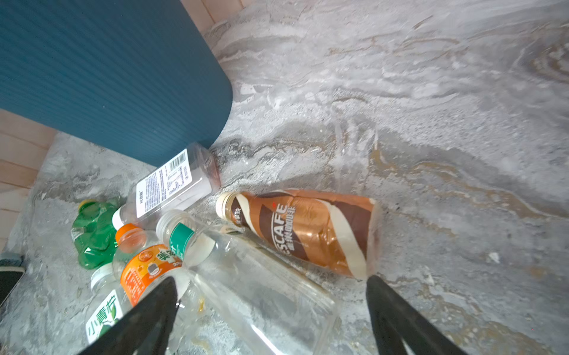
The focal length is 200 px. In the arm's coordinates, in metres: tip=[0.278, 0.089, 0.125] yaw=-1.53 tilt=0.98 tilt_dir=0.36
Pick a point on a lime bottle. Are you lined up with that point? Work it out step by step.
Lime bottle: pixel (93, 231)
Where the gripper would land, going straight down: (319, 279)
Offset right in the image ≈ -0.315 m
Offset up in the image ≈ 0.061 m
Image right, in the arm's axes = (cos(yaw), sin(yaw)) = (cos(-1.53), sin(-1.53)) = (0.041, -0.999)
Image up, in the arm's axes = (-sin(yaw), cos(yaw)) = (0.999, 0.041)
Move = offset right * image right + offset up * image up = -0.315 * (0.041, -0.999) + 0.061 * (0.999, 0.041) = (0.048, 0.317) m
New position = tip + move = (0.278, 0.089) + (0.048, 0.317) = (0.326, 0.406) m
Length of the move = sqrt(0.048^2 + 0.317^2) = 0.321 m
Lined up (within 0.02 m)? 0.321 >= 0.02, so no
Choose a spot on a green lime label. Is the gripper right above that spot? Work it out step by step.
Green lime label: pixel (182, 233)
Where the gripper would land, going straight down: (319, 279)
Offset right in the image ≈ -0.128 m
Offset up in the image ≈ 0.042 m
Image right, in the arm's axes = (cos(yaw), sin(yaw)) = (cos(-1.53), sin(-1.53)) = (0.041, -0.999)
Image up, in the arm's axes = (-sin(yaw), cos(yaw)) = (0.999, 0.041)
Move = offset right * image right + offset up * image up = -0.128 * (0.041, -0.999) + 0.042 * (0.999, 0.041) = (0.037, 0.130) m
New position = tip + move = (0.278, 0.089) + (0.037, 0.130) = (0.315, 0.219) m
Length of the move = sqrt(0.037^2 + 0.130^2) = 0.135 m
Lined up (within 0.02 m)? 0.135 >= 0.02, so no
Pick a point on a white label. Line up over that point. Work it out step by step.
White label: pixel (170, 178)
Where the gripper would land, going straight down: (319, 279)
Offset right in the image ≈ -0.170 m
Offset up in the image ≈ 0.112 m
Image right, in the arm's axes = (cos(yaw), sin(yaw)) = (cos(-1.53), sin(-1.53)) = (0.041, -0.999)
Image up, in the arm's axes = (-sin(yaw), cos(yaw)) = (0.999, 0.041)
Move = offset right * image right + offset up * image up = -0.170 * (0.041, -0.999) + 0.112 * (0.999, 0.041) = (0.105, 0.174) m
New position = tip + move = (0.278, 0.089) + (0.105, 0.174) = (0.383, 0.263) m
Length of the move = sqrt(0.105^2 + 0.174^2) = 0.203 m
Lined up to begin with (within 0.02 m)? 0.203 >= 0.02, so no
